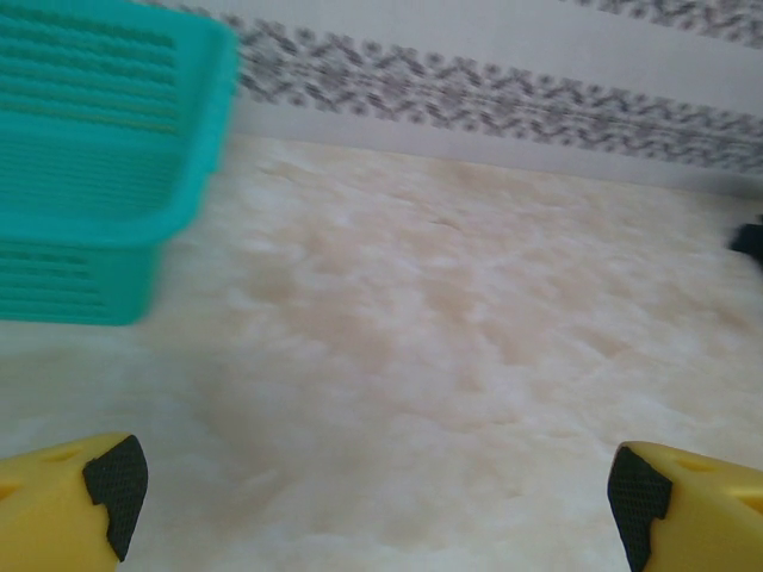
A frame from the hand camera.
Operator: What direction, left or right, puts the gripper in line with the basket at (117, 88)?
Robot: left
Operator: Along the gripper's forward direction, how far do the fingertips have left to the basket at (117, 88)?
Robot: 13.2in
